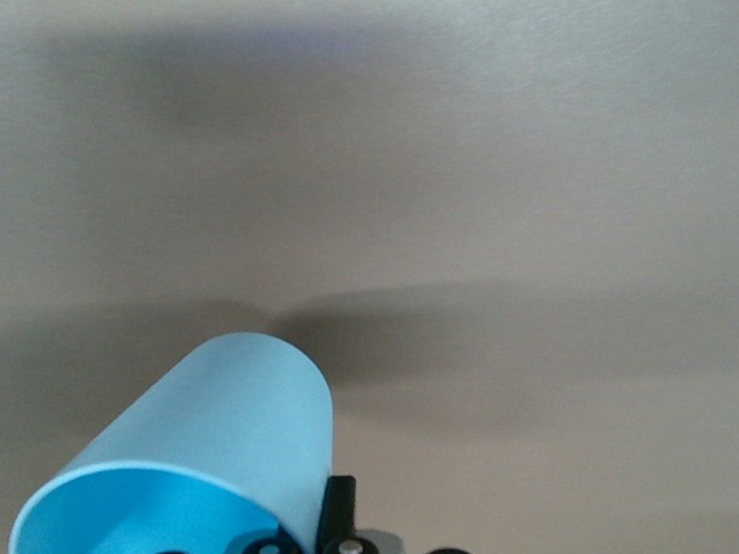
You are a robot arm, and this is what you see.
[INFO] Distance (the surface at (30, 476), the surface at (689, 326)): 31cm
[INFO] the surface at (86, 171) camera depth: 20cm
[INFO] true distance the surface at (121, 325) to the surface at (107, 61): 10cm
